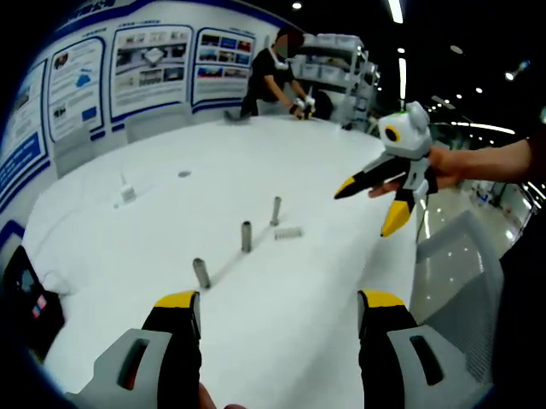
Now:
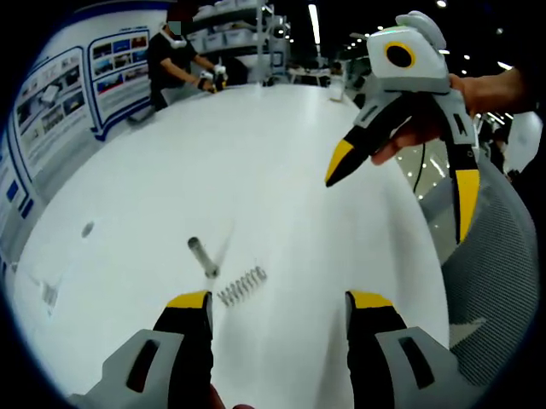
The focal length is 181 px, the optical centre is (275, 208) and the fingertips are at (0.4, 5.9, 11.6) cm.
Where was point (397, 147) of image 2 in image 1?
[384, 190]
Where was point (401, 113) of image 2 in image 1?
[394, 169]
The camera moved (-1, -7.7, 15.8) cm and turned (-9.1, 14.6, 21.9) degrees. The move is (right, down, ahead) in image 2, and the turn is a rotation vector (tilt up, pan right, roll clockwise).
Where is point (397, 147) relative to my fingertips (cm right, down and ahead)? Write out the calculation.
Match in image 1: (384, 190)
Lens distortion: too large to triangulate
Depth by eye ≈ 15.2 cm
Right of the camera ≈ 12.8 cm
Down from the camera ≈ -6.4 cm
Offset = (right, down, depth) − fingertips = (12.8, -6.4, 15.2) − (0.4, 5.9, 11.6) = (12.4, -12.3, 3.6) cm
Between the fingers? no
